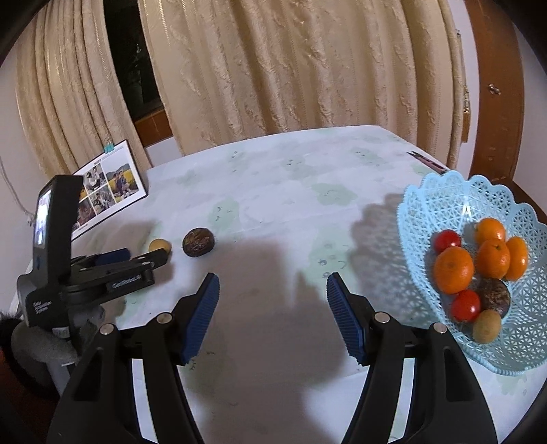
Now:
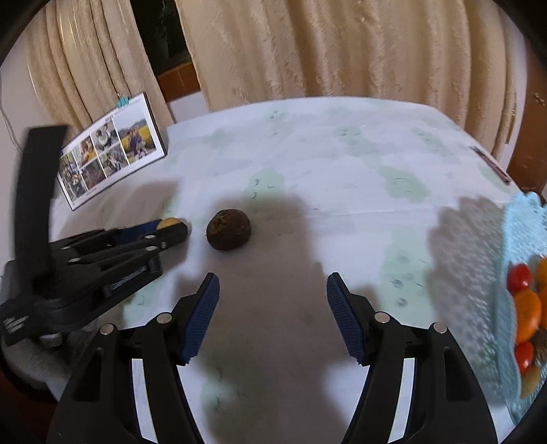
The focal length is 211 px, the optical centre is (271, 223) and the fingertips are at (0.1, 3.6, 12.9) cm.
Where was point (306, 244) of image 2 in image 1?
[253, 247]
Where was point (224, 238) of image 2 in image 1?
[194, 247]
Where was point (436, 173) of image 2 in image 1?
[366, 180]
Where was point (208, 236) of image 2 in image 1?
[184, 247]
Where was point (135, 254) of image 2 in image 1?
[133, 265]
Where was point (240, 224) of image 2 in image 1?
[206, 236]
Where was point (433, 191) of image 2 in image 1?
[359, 194]
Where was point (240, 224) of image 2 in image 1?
[206, 237]
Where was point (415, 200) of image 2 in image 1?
[342, 203]
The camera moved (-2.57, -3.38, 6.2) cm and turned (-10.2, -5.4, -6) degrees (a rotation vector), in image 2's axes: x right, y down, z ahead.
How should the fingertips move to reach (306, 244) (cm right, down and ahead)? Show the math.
Match in image 1: (253, 247)
Lens distortion: small
Corrected for the turn = (253, 247) rotated by (10.2, 5.4, 6) degrees = (273, 208)
Disparity in y = 208 − 244 = -36 px
Pixels from centre = 208 − 223 = -15 px
Depth = (focal length × move down − pixels from centre × move ahead) / disparity = (211 × (-3.38) − (-15) × 6.2) / (-36) = (-713.18 − (-93)) / (-36) = -620.18 / (-36) = 17.2 cm
Right of the camera = (x − centre x) × depth / focal length = (306 − 271) × 17.2 / 211 = 2.9 cm
Down from the camera = (y − centre y) × depth / focal length = (244 − 223) × 17.2 / 211 = 1.7 cm
Offset = (right, down, depth) − fingertips = (2.9, 1.7, 17.2) − (0.1, 3.6, 12.9) = (2.8, -1.9, 4.3) cm
Would closing now pinch that exact spot? no
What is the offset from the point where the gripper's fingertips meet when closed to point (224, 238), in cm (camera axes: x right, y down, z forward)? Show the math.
Match in image 1: (194, 247)
Lens distortion: small
Corrected for the turn = (194, 247) rotated by (10.2, 5.4, 6) degrees = (216, 202)
Disparity in y = 202 − 238 = -36 px
Pixels from centre = 202 − 223 = -21 px
Depth = (focal length × move down − pixels from centre × move ahead) / disparity = (211 × (-3.38) − (-21) × 6.2) / (-36) = (-713.18 − (-130.2)) / (-36) = -582.98 / (-36) = 16.2 cm
Right of the camera = (x − centre x) × depth / focal length = (224 − 271) × 16.2 / 211 = -3.6 cm
Down from the camera = (y − centre y) × depth / focal length = (238 − 223) × 16.2 / 211 = 1.2 cm
Offset = (right, down, depth) − fingertips = (-3.6, 1.2, 16.2) − (0.1, 3.6, 12.9) = (-3.7, -2.4, 3.3) cm
Would closing now pinch that exact spot? no
